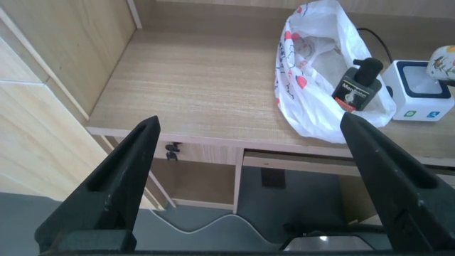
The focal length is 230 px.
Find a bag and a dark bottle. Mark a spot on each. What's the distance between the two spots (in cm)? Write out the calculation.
Bag: at (321, 45), depth ≈ 57.5 cm
Dark bottle: at (357, 88), depth ≈ 39.9 cm
Gap across the image ≈ 14.0 cm
Depth gap = 57.5 - 39.9 = 17.6 cm
Total distance = √(gap across the image² + depth gap²) = √(14.0² + 17.6²) = 22.5 cm
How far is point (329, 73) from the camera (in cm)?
53.4
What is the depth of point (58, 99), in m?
0.393
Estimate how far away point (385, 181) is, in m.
0.091
